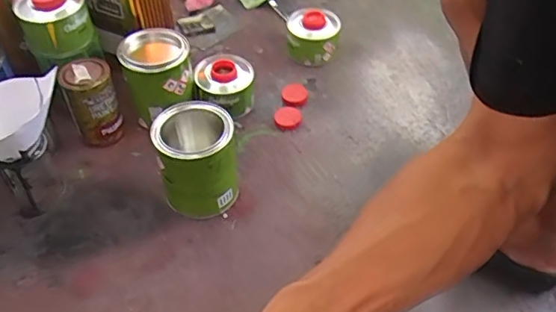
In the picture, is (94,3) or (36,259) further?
(94,3)

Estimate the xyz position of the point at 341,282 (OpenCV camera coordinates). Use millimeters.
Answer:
(47, 93, 385)

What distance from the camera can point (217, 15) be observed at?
111.8 centimetres

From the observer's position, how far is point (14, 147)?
663 millimetres

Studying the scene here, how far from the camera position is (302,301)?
38.5 cm

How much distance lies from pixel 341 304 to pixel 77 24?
2.056ft

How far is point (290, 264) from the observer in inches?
28.64

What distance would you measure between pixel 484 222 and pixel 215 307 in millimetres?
413

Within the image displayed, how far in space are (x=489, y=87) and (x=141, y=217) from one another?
0.55 m

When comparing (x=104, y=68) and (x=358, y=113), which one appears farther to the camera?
(x=358, y=113)

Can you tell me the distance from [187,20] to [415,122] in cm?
51.2

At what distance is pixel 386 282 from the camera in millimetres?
381

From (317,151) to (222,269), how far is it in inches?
10.11

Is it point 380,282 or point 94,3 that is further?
point 94,3

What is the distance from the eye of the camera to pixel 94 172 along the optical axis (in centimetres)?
82.5

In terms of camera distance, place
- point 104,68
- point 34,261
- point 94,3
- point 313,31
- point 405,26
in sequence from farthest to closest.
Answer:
1. point 405,26
2. point 313,31
3. point 94,3
4. point 104,68
5. point 34,261

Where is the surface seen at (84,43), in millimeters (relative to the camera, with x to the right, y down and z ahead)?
(-304, -176, 821)

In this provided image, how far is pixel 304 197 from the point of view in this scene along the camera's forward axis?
78.8cm

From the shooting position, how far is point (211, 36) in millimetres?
1076

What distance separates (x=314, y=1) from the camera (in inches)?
45.53

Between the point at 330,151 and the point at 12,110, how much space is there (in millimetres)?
476

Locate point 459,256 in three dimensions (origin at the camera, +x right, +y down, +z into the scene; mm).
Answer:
(132, 73, 382)

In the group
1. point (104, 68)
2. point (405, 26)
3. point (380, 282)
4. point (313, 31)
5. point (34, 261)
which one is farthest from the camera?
point (405, 26)
